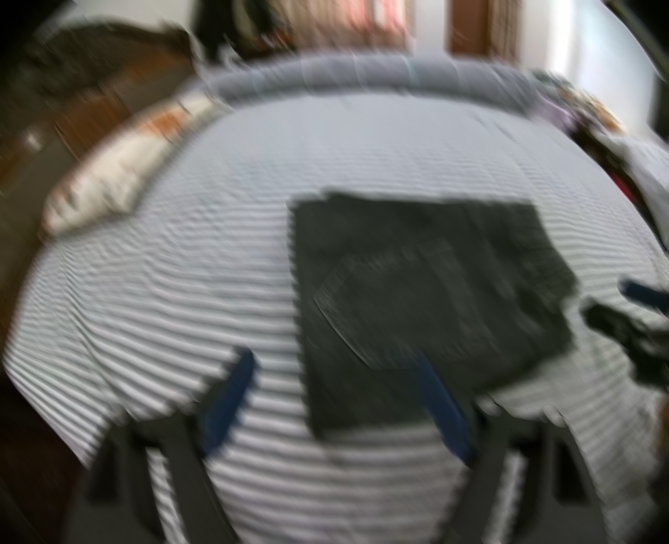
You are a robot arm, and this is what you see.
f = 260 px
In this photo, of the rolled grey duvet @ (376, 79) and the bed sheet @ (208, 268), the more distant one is the rolled grey duvet.
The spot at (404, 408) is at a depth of 0.161 m.
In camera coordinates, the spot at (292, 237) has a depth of 0.236 m.
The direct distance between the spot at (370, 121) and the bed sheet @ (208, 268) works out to 0.459 m.
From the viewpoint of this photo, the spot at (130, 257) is 0.277 m away.
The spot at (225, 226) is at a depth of 0.293 m.
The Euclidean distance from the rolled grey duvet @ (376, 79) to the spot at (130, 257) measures 0.883 m.
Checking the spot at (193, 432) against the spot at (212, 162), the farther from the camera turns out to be the spot at (212, 162).
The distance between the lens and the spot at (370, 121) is 0.483 m.
